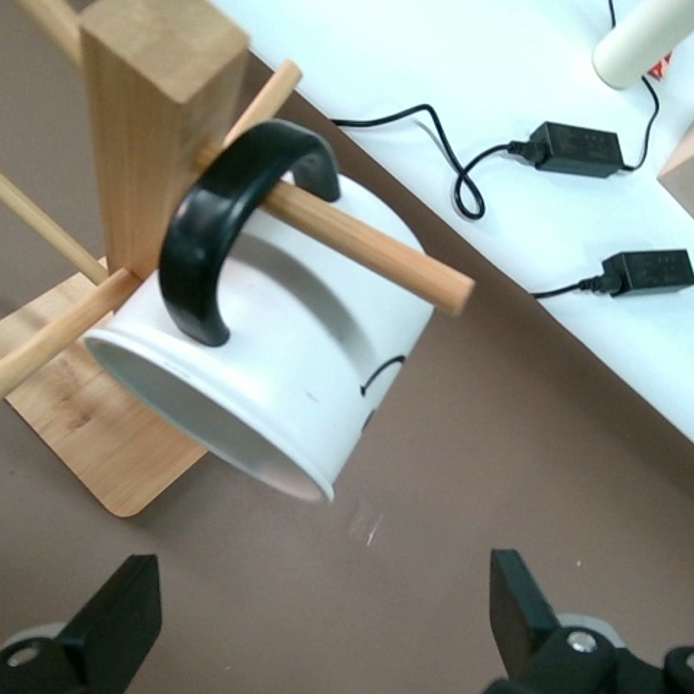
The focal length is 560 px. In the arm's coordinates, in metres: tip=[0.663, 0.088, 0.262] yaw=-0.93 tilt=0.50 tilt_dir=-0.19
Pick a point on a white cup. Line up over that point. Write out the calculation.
White cup: pixel (282, 398)
Where the gripper would land: (215, 522)
Error right in the image ≈ -0.019 m (measured parallel to the ground, though from here the point appears right of the landing spot)
Error up in the image ≈ 0.045 m
Image right, in the arm's axes = (cos(yaw), sin(yaw)) = (cos(-0.93), sin(-0.93)) = (0.598, -0.802)
Image up, in the arm's axes = (-sin(yaw), cos(yaw)) = (0.802, 0.598)
Move = error right × image right + error up × image up = -0.019 × (0.598, -0.802) + 0.045 × (0.802, 0.598) = (0.025, 0.042) m
Target = tip + move = (0.663, 0.088) + (0.025, 0.042) = (0.688, 0.130) m
Distance to move = √(0.025² + 0.042²) = 0.049 m
Lined up before moving (within 0.02 m)? 0.049 ≥ 0.02, so no
